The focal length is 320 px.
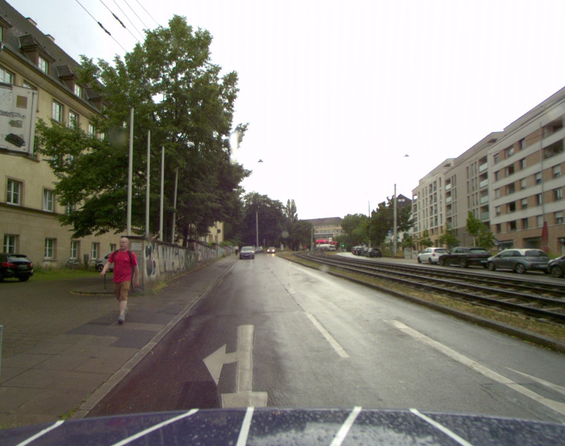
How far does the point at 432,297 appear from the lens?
9440 mm

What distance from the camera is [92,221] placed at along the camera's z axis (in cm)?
1751

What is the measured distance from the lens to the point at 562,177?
4280cm

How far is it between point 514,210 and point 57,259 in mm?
60275

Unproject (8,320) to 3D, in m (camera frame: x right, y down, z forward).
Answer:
(-6.31, 2.22, 6.49)

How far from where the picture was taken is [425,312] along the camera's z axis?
25.9ft

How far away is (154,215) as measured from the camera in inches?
652

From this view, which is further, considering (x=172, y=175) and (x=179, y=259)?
(x=172, y=175)

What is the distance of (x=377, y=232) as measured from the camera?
2292 inches

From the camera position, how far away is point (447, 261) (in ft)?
90.0

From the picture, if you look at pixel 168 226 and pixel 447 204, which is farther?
pixel 447 204

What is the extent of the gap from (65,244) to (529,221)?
58.2 m

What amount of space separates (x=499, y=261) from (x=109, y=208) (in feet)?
76.7

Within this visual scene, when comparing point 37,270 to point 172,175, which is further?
point 37,270

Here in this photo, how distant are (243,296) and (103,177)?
34.9 ft

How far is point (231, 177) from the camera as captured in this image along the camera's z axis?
2346cm

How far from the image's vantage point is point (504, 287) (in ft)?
40.3

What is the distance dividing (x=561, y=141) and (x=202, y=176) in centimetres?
4786

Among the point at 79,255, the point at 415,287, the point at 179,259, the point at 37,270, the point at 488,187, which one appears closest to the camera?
the point at 415,287

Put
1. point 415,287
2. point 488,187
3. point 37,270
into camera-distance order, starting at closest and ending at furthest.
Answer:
point 415,287, point 37,270, point 488,187

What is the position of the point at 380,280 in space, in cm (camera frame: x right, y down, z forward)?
(437, 271, 1503)

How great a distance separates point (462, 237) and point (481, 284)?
6218 centimetres

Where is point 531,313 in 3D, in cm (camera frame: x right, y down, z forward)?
(605, 228, 835)
